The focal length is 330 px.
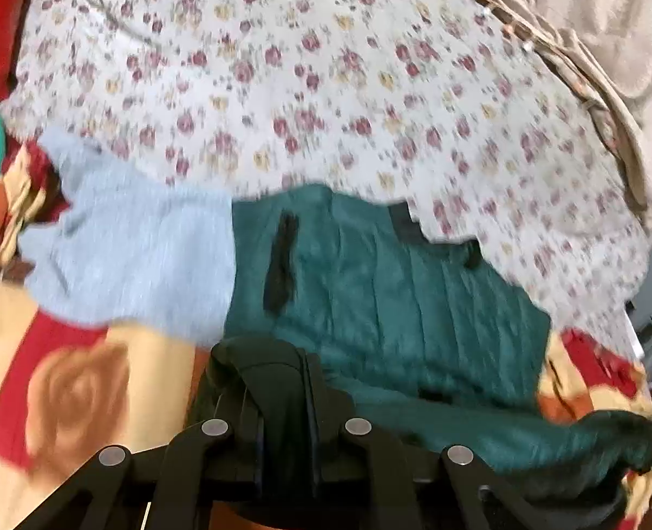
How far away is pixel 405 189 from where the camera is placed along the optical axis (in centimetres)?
46.1

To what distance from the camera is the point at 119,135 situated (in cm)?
36.8

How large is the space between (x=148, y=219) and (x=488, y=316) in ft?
1.386

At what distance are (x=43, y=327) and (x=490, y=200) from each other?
0.622 meters

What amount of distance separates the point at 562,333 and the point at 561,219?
0.236 m

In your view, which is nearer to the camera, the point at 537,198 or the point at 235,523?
the point at 235,523

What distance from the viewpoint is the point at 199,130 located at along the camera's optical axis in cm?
39.6

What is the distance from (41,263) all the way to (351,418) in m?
0.345

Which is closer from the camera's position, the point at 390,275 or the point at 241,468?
the point at 241,468

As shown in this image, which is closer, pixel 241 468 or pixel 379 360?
pixel 241 468

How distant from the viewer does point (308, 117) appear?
41.6 cm

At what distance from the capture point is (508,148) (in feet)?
1.544

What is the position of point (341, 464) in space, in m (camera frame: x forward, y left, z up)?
(0.067, -0.005, -0.046)

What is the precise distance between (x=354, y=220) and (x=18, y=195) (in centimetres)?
40.6

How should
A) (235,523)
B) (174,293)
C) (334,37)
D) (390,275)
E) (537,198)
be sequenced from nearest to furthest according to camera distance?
(235,523), (174,293), (390,275), (334,37), (537,198)

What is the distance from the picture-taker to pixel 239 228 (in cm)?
34.9

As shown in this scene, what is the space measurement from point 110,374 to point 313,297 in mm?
187

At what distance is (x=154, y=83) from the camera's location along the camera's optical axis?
1.233 ft

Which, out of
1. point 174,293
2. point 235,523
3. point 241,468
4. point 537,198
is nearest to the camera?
point 241,468

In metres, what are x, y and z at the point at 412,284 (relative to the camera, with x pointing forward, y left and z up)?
(0.353, -0.094, -0.020)

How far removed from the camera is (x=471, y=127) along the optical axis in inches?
17.69

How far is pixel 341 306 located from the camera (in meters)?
0.304

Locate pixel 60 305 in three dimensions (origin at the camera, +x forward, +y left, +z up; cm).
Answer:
(23.7, 24.4, -3.4)
